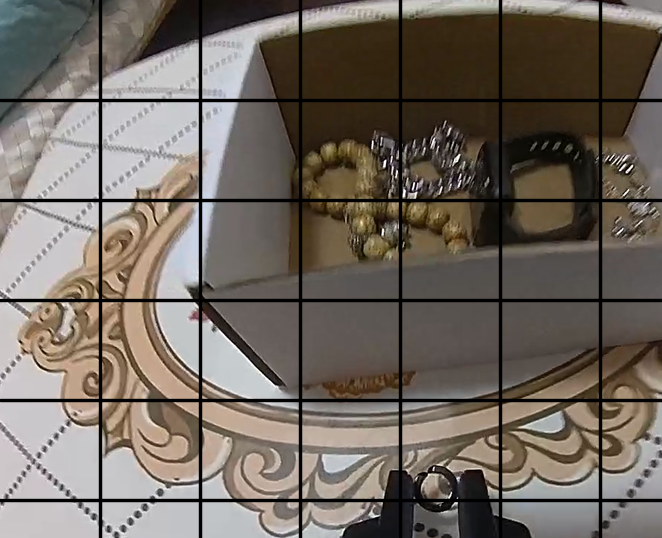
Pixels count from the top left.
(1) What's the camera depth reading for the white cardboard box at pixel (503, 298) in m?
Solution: That's 0.110 metres.
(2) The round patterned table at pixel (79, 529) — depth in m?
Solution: 0.147 metres, roughly.
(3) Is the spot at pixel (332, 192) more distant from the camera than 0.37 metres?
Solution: no
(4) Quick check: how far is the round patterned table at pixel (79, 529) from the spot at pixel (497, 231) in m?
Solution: roughly 0.202 metres
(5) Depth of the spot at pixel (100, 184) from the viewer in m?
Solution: It's about 0.255 metres away.
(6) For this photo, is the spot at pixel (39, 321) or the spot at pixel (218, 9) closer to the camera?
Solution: I'd say the spot at pixel (39, 321).
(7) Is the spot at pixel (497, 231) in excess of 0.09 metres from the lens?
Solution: yes
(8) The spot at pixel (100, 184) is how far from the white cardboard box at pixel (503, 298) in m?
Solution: It's about 0.246 metres.
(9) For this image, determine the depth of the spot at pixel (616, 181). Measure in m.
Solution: It's 0.180 metres away.
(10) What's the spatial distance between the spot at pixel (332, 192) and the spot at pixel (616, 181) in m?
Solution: Estimated: 0.130 metres.
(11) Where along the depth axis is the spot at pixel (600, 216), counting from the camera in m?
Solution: About 0.171 metres.
